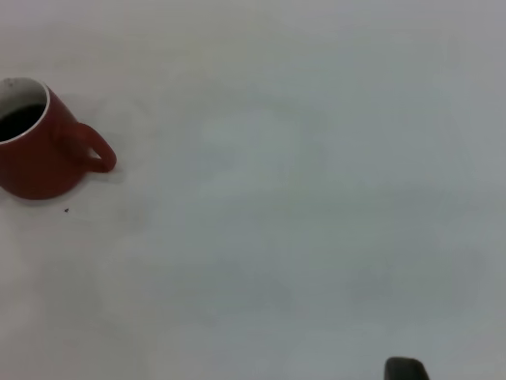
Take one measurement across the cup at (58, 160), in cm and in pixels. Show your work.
Real size ≈ 9.3 cm
Edges: (58, 98), (58, 195)
Apparent size = 195 − 98 = 97 px
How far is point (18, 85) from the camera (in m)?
0.543
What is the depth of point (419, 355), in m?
0.483
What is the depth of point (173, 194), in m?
0.569
